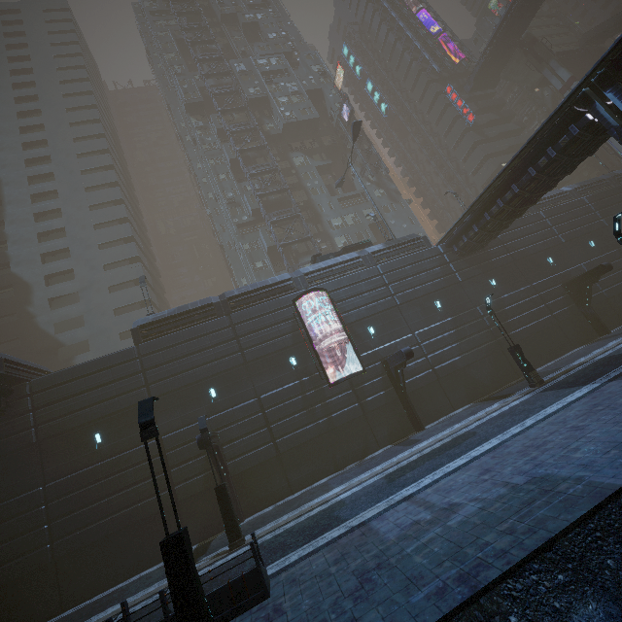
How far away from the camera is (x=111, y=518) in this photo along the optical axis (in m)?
16.4

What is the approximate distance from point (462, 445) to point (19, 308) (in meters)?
43.1

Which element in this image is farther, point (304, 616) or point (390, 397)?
point (390, 397)

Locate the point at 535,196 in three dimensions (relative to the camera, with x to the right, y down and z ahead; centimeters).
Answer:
(1442, -732, 1994)

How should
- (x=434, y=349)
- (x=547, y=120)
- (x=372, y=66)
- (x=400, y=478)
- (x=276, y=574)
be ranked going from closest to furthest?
(x=276, y=574)
(x=400, y=478)
(x=547, y=120)
(x=434, y=349)
(x=372, y=66)

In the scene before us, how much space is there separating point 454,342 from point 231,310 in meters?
16.5

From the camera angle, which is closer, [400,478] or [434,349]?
[400,478]

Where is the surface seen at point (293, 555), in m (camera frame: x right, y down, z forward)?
(-0.56, 7.64, 9.72)

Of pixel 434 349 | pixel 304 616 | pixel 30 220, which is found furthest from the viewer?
pixel 30 220

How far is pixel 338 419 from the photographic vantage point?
19.9 metres

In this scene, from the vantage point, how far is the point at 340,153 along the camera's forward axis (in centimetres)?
5034

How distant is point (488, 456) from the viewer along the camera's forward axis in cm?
1061

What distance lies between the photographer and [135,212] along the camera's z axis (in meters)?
47.5

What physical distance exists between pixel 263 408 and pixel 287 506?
5588 millimetres

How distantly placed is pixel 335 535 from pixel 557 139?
21564mm

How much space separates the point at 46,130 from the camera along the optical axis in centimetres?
4247

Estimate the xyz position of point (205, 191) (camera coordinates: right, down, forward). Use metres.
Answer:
(-15.60, -17.61, 46.00)

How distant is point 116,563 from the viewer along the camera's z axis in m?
16.0

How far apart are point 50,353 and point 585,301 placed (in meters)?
50.1

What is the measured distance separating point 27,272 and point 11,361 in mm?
23137

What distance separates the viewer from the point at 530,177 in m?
18.4

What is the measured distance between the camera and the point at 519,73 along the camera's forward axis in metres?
52.8

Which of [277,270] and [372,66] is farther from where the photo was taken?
[372,66]
